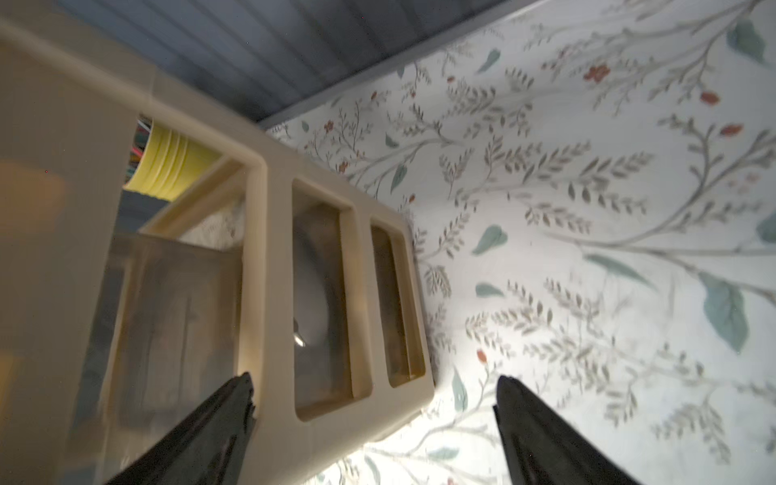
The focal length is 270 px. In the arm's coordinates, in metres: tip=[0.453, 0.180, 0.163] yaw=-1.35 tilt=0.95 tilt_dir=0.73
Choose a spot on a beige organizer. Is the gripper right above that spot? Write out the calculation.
Beige organizer: at (76, 86)
Going straight down, the gripper lands at: (485, 363)
Gap right in the picture ≈ -0.073 m
Gap up in the picture ≈ 0.096 m
Picture right, in the arm's axes = (cos(yaw), sin(yaw)) = (cos(-1.35), sin(-1.35)) = (0.219, -0.976)
Picture up, in the arm's axes = (-sin(yaw), cos(yaw)) = (0.976, 0.219)
Move = gap right · picture right + gap up · picture up = -0.073 · (0.219, -0.976) + 0.096 · (0.976, 0.219) = (0.078, 0.092) m
Goal = tip + move = (0.453, 0.180) + (0.078, 0.092) = (0.531, 0.272) m
Distance to move = √(0.078² + 0.092²) = 0.121 m
Lined up (within 0.02 m)? 0.121 ≥ 0.02, so no
